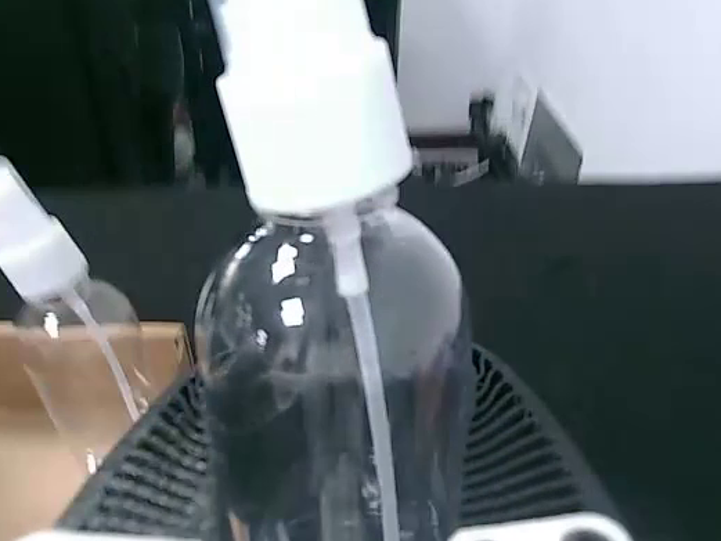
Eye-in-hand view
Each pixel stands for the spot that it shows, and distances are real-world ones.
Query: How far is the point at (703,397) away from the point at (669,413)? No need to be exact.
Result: 0.02 meters.
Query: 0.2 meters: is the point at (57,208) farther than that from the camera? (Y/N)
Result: Y.
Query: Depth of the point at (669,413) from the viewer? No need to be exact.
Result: 0.28 meters.
